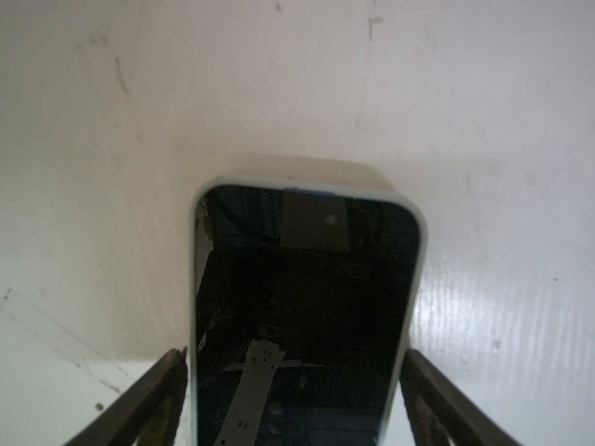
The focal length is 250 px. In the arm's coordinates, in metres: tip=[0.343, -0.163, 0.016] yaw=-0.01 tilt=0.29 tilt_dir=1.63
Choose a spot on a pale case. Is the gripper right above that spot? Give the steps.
Pale case: pixel (193, 270)
Where the gripper would land: (294, 363)
Error right in the image ≈ -0.036 m
Error up in the image ≈ 0.036 m
Image right, in the arm's axes = (cos(yaw), sin(yaw)) = (cos(-0.01), sin(-0.01)) = (1.000, -0.010)
Image up, in the arm's axes = (-sin(yaw), cos(yaw)) = (0.010, 1.000)
Move = error right × image right + error up × image up = -0.036 × (1.000, -0.010) + 0.036 × (0.010, 1.000) = (-0.036, 0.036) m
Target = tip + move = (0.343, -0.163) + (-0.036, 0.036) = (0.307, -0.127) m
Distance to move = √((-0.036)² + 0.036²) = 0.051 m
Lined up (within 0.02 m)? 0.051 ≥ 0.02, so no
